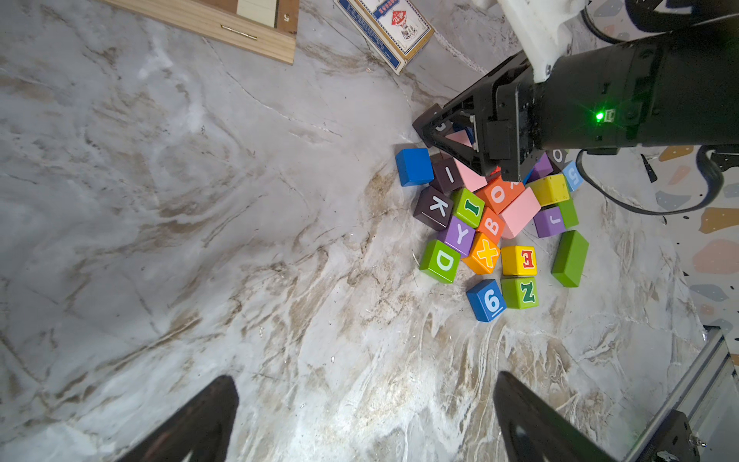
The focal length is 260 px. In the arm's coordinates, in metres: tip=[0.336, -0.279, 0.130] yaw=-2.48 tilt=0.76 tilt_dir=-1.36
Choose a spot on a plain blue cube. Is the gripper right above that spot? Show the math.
Plain blue cube: pixel (414, 161)
Where the gripper would land: (308, 340)
Error right in the image ≈ 0.087 m
Error up in the image ≈ 0.145 m
Image right, in the arm's axes = (cos(yaw), sin(yaw)) = (cos(-2.48), sin(-2.48)) = (-0.789, -0.614)
Image up, in the arm's axes = (-sin(yaw), cos(yaw)) = (0.614, -0.789)
Move = error right · image right + error up · image up = 0.087 · (-0.789, -0.614) + 0.145 · (0.614, -0.789) = (0.020, -0.168) m
New position = tip + move = (0.336, -0.279) + (0.020, -0.168) = (0.356, -0.447) m
Length of the move = √(0.020² + (-0.168)²) = 0.169 m
Lined up (within 0.02 m)? 0.169 ≥ 0.02, so no
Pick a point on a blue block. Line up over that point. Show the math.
Blue block: pixel (483, 295)
Where the gripper would land: (308, 340)
Error right in the image ≈ 0.162 m
Error up in the image ≈ 0.031 m
Image right, in the arm's axes = (cos(yaw), sin(yaw)) = (cos(-2.48), sin(-2.48)) = (-0.789, -0.614)
Image up, in the arm's axes = (-sin(yaw), cos(yaw)) = (0.614, -0.789)
Move = error right · image right + error up · image up = 0.162 · (-0.789, -0.614) + 0.031 · (0.614, -0.789) = (-0.109, -0.124) m
New position = tip + move = (0.336, -0.279) + (-0.109, -0.124) = (0.227, -0.403) m
Length of the move = √((-0.109)² + (-0.124)²) = 0.165 m
Lined up to begin with (within 0.02 m)? 0.165 ≥ 0.02, so no
